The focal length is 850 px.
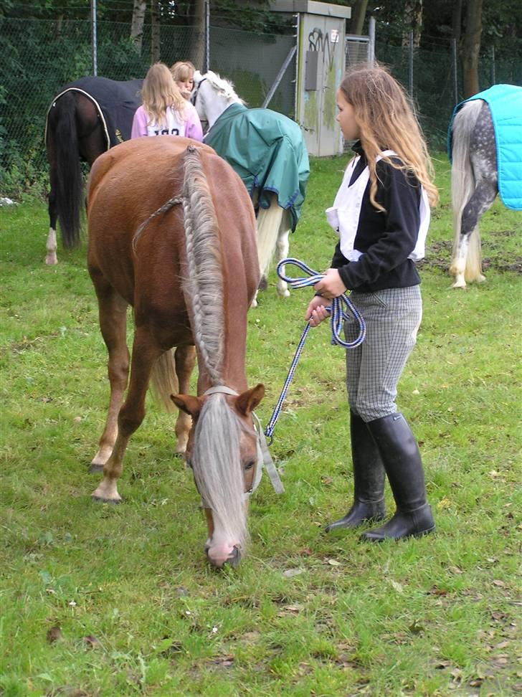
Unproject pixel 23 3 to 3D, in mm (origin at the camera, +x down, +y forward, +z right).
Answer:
(-5075, 12516, -3494)

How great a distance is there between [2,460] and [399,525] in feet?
7.60

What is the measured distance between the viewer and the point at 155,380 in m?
4.69

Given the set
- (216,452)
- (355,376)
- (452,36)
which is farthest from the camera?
(452,36)

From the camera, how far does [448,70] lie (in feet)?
75.5

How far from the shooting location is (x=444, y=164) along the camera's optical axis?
63.8 feet

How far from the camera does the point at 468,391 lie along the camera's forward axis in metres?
5.81

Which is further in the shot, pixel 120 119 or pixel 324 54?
pixel 324 54

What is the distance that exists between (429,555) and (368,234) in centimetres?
141

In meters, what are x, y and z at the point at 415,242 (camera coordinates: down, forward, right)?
(-0.42, 3.39, 0.62)

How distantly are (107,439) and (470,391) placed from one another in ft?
8.23

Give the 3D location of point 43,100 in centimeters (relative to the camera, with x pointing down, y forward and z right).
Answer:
(-365, 1249, -319)

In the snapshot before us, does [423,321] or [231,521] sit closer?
[231,521]

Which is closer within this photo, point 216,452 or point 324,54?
point 216,452

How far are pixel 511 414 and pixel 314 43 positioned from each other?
13.9 metres

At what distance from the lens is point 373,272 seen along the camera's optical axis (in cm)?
336

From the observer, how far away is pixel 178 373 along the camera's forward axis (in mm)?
4871

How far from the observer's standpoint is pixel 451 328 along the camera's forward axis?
7477mm

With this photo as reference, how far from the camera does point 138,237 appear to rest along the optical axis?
390cm

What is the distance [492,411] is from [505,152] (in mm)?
3734

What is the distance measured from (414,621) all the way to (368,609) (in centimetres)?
18

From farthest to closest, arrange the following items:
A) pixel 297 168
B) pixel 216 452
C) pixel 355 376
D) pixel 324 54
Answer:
pixel 324 54, pixel 297 168, pixel 355 376, pixel 216 452

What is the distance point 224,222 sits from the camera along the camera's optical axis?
3.60 metres
